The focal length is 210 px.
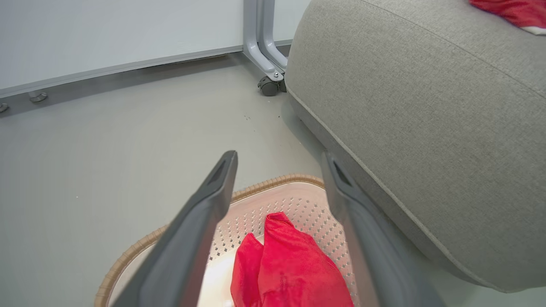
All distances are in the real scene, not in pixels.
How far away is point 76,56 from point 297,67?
51.8 cm

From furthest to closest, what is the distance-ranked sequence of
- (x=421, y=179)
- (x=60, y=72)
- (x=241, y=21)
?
(x=241, y=21), (x=60, y=72), (x=421, y=179)

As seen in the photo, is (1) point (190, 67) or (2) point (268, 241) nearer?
(2) point (268, 241)

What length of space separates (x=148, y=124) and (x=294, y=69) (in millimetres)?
383

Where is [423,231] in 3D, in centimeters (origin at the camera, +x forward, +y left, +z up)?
(30.7, -22.6, -12.7)

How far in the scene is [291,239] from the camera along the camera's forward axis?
329 millimetres

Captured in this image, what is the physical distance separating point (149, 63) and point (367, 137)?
1.941ft

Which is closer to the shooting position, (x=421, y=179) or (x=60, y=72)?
(x=421, y=179)

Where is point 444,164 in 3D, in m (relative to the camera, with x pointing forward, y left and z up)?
(0.255, -0.215, -0.022)

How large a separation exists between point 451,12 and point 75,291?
668mm

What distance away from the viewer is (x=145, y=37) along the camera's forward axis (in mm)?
524

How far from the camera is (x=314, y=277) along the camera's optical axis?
0.287 m

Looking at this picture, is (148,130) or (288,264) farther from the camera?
(148,130)

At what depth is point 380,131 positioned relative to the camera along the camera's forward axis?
12.52 inches

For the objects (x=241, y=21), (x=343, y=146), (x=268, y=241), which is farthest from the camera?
(x=241, y=21)

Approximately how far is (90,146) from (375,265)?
0.594m

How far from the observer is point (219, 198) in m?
0.082

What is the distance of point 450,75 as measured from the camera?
9.30 inches

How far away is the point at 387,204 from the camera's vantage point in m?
0.363

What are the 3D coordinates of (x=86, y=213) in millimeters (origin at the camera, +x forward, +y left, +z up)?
(367, 341, -121)

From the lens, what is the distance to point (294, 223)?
376 millimetres

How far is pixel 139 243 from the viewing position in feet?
0.714

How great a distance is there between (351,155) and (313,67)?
184 millimetres
